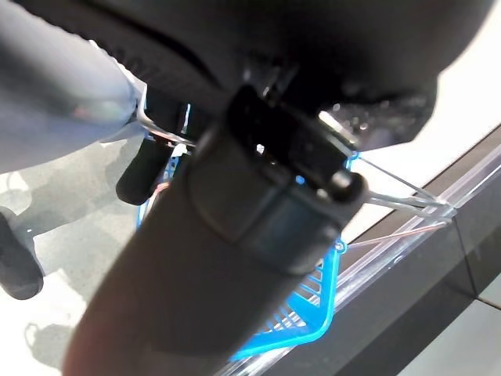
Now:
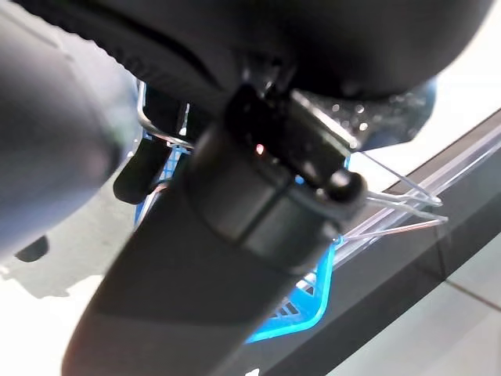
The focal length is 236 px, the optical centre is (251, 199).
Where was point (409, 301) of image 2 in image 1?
[441, 325]
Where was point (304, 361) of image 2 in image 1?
out of view
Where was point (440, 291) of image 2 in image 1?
[473, 310]
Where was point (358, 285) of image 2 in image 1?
[385, 311]
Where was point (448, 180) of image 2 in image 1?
[470, 190]
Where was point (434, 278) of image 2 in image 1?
[465, 295]
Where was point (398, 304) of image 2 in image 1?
[428, 329]
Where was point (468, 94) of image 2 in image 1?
[478, 101]
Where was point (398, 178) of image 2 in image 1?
[414, 190]
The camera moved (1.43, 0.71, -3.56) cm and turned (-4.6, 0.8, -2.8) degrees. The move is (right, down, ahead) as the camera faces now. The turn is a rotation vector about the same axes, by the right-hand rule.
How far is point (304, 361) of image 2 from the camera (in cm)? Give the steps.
Same point in image 1: out of view, so can't triangulate
Estimated depth ≈ 59.3 cm
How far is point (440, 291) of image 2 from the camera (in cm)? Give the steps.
Same point in image 1: (473, 310)
Lens distortion: too large to triangulate
Estimated depth ≈ 66.3 cm
